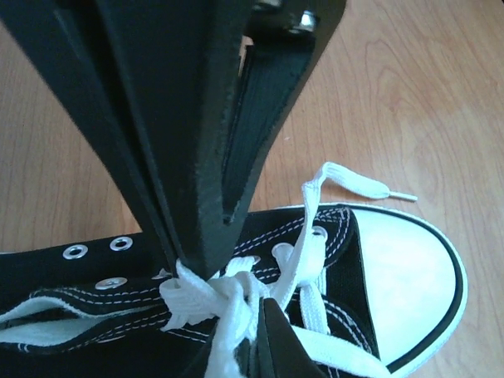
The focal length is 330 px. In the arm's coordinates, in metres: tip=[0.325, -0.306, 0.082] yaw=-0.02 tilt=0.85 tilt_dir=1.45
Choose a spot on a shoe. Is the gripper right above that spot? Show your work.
Shoe: pixel (366, 280)
Spot straight below the gripper: (237, 328)
Offset right in the image: about 0.051 m
Offset up in the image: about 0.017 m
Image right, in the arm's axes = (cos(yaw), sin(yaw)) = (cos(-0.02), sin(-0.02)) = (1.000, -0.020)
Image up, in the arm's axes = (-sin(yaw), cos(yaw)) = (0.020, 1.000)
Move = offset right * image right + offset up * image up = 0.051 * (1.000, -0.020) + 0.017 * (0.020, 1.000) = (0.051, 0.016) m
Goal = tip + move = (0.325, -0.306) + (0.051, 0.016) = (0.376, -0.290) m
Length of the move = sqrt(0.051^2 + 0.016^2) = 0.053 m
Lined up (within 0.02 m)? 0.053 >= 0.02, so no
